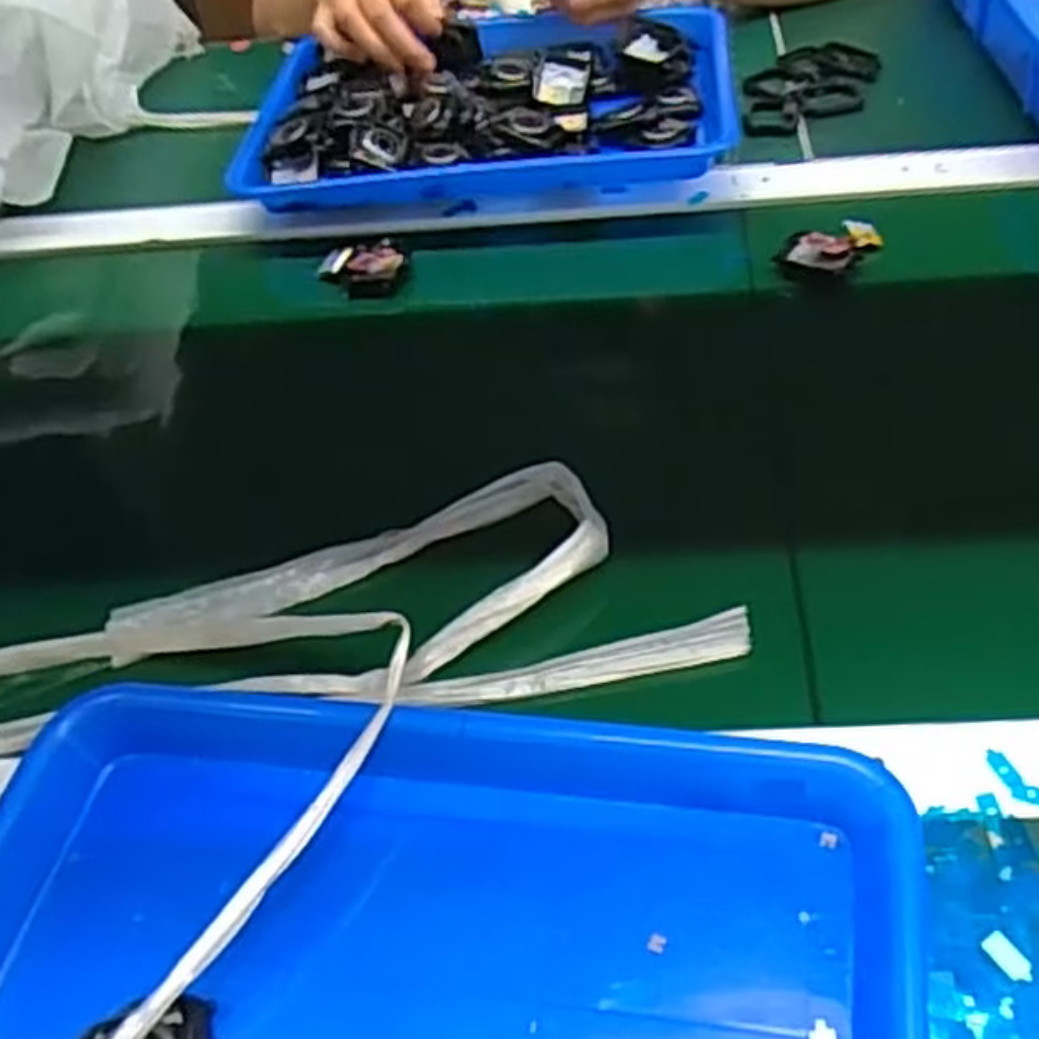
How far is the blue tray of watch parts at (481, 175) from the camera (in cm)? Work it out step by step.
Endpoints: (238, 143), (741, 114)
True span: about 35.2 cm
Span in the image = sqrt((741 - 238)^2 + (143 - 114)^2) = 504 px
Focal length: about 1070 px
Distance from the camera = focal length * true span / span in the image = 1070 * 35.2 / 504 = 74.7 cm
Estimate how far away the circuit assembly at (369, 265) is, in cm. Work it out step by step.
Endpoints: (317, 276), (410, 263)
True span: about 5.9 cm
Span in the image = sqrt((410 - 317)^2 + (276 - 263)^2) = 94 px
Distance from the camera = focal length * true span / span in the image = 1070 * 5.9 / 94 = 67.2 cm
